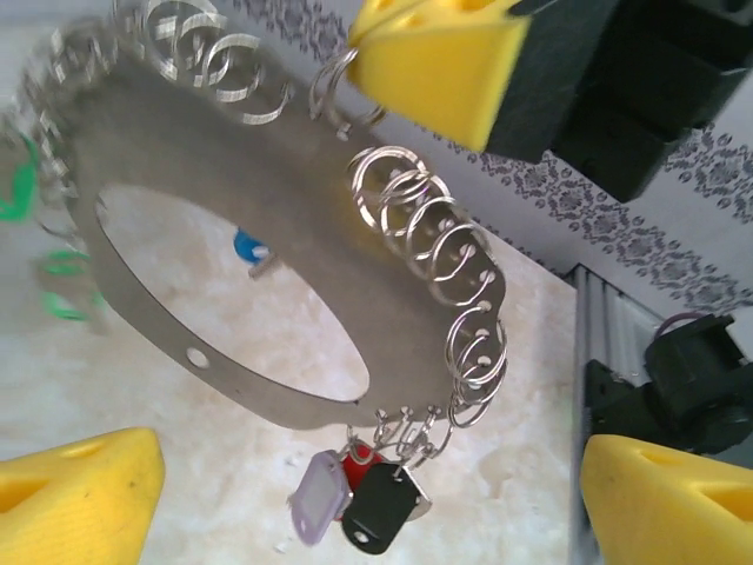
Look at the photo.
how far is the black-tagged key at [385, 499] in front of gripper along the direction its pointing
I'd say 4.5 cm.

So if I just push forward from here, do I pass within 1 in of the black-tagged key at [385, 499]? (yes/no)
no

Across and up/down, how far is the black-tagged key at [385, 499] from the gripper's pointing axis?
Move 0.5 cm right and 6.8 cm down.

